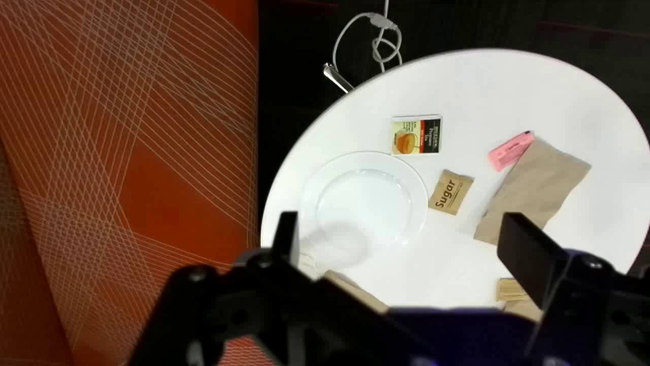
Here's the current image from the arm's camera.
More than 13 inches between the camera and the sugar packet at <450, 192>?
yes
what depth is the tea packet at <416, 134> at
It's 19.5 inches away.
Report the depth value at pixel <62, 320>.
Its depth is about 38.2 inches.
